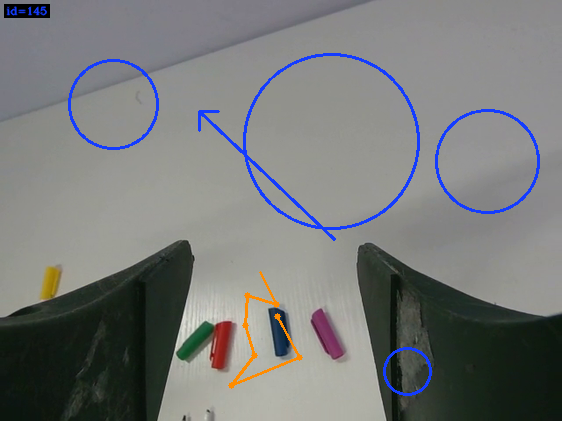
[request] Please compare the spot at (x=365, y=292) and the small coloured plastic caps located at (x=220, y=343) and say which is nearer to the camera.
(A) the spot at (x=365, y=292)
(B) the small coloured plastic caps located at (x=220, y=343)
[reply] (A)
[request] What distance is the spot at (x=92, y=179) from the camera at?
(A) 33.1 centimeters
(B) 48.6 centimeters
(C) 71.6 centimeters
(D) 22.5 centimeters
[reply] (B)
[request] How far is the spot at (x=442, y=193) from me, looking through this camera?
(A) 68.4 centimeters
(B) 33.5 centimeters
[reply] (B)
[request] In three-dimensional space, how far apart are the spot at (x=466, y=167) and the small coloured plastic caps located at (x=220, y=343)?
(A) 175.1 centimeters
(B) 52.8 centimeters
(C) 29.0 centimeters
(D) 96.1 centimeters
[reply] (C)
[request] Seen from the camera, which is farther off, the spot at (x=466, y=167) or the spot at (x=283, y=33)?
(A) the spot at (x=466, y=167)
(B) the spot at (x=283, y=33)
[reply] (B)
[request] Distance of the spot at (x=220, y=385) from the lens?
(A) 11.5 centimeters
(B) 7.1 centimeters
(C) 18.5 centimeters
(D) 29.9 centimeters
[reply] (D)
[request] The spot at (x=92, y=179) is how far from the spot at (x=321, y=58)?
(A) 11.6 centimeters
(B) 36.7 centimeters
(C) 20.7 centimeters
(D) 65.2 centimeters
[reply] (B)
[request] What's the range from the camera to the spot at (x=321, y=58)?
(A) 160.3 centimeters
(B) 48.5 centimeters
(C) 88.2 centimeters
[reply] (B)
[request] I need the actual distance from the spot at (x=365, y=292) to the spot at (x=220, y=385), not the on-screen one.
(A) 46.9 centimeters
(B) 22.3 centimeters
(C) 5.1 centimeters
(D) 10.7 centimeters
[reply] (B)
